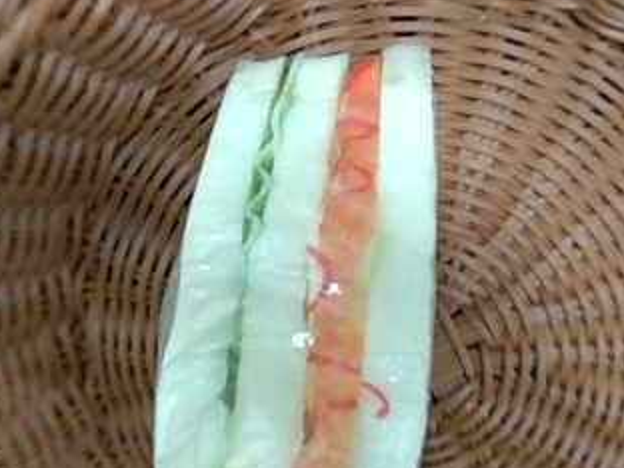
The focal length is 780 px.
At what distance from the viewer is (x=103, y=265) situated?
25.0 cm

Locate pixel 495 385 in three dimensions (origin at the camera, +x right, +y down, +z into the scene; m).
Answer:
(0.058, 0.048, 0.242)

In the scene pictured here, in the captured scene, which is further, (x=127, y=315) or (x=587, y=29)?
(x=127, y=315)

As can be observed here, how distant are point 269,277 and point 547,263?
115 mm

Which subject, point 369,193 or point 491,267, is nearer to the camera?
point 369,193

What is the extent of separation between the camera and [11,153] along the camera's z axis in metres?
0.219

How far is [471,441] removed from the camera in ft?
0.802

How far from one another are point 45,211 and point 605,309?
0.172m

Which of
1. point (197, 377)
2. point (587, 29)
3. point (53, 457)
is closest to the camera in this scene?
point (197, 377)

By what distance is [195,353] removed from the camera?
14.7 cm

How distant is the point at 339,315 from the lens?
0.487ft

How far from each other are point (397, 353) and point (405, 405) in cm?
1.0

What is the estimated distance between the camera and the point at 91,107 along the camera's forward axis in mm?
229

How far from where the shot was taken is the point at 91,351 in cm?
25.7

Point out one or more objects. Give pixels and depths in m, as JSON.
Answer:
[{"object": "sandwich", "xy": [299, 389], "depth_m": 0.142}]

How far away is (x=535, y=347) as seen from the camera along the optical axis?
24.0cm

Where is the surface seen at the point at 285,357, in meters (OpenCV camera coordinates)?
(-0.005, 0.023, 0.145)

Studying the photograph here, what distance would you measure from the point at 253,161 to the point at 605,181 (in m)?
0.116
